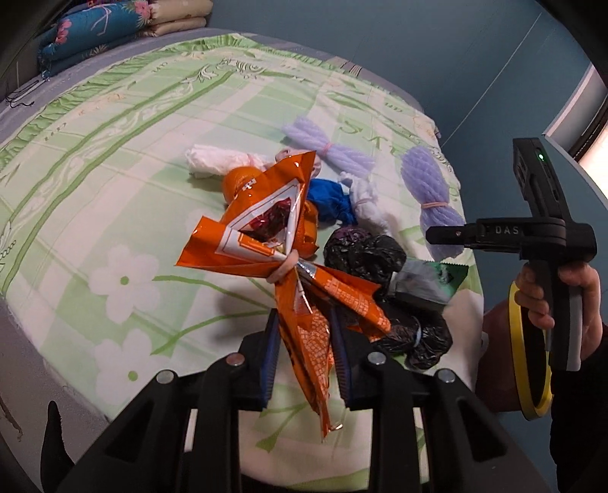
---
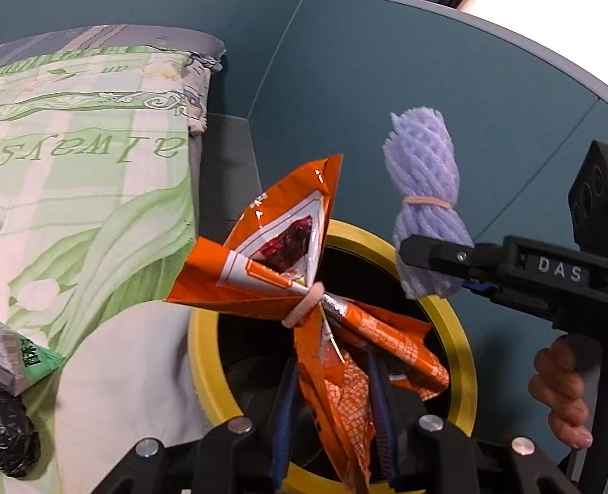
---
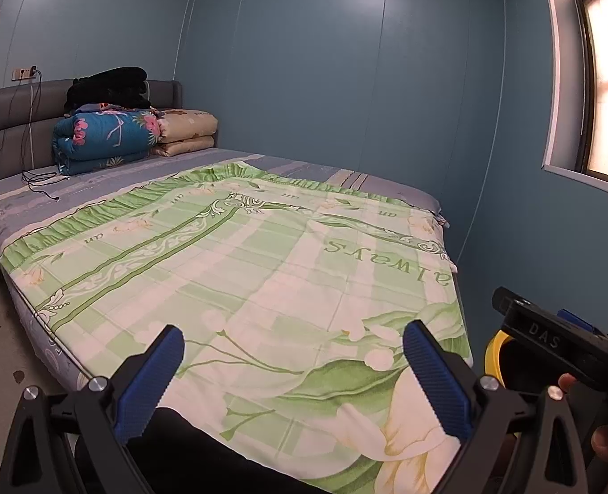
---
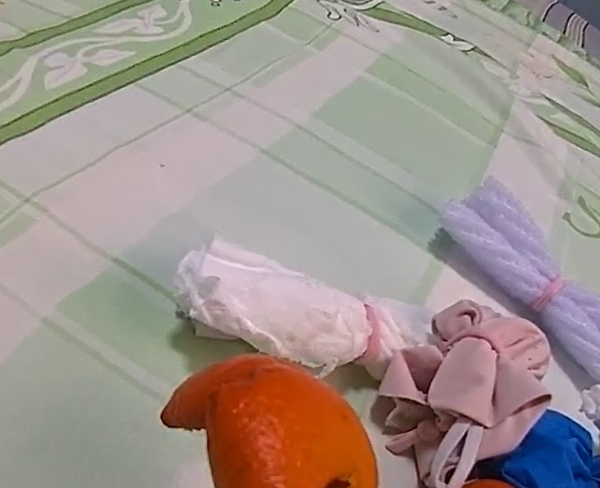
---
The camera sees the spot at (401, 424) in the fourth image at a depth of 21.2cm.
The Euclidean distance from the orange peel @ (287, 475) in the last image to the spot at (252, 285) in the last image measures 11.4cm.
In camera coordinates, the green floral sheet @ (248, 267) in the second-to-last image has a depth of 56.5cm.
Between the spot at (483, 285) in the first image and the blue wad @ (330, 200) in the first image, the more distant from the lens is the spot at (483, 285) in the first image.
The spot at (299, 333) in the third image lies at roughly 40.4cm from the camera.
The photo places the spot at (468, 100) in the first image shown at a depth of 101.7cm.
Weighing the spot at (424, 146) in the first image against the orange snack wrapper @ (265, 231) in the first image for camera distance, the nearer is the orange snack wrapper @ (265, 231) in the first image.
